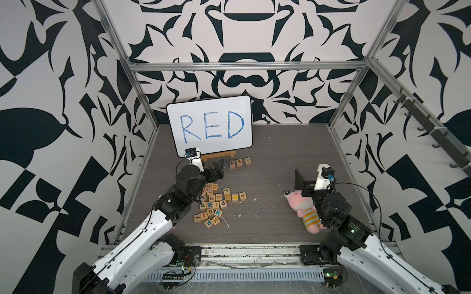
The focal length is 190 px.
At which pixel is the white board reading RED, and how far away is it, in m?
(205, 127), 0.953 m
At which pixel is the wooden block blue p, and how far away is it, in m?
(208, 222), 0.818 m
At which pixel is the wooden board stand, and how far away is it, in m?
(232, 154), 1.037 m
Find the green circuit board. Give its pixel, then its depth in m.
(331, 275), 0.722 m
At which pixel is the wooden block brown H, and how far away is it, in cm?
(215, 220), 81.9 cm
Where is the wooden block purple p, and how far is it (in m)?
(223, 204), 0.866 m
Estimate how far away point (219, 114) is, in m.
0.94
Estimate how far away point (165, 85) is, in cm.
104.6
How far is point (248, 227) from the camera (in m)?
0.83
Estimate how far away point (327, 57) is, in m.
0.94
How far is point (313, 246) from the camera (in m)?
0.78
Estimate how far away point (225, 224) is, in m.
0.84
